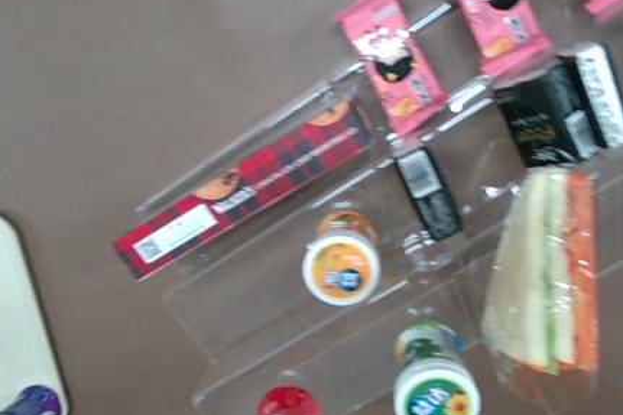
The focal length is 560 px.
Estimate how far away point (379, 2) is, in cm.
45.5
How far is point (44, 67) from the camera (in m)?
0.54
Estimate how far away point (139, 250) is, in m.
0.47
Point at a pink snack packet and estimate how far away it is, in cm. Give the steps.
Location: (411, 93)
Edge pixels: (366, 70), (417, 43)
Apparent size = √((417 − 366)² + (70 − 43)²) = 58 px
Actual size ≈ 4.8 cm
Distance from the camera = focal length × actual size / apparent size = 560 × 4.8 / 58 = 46.3 cm
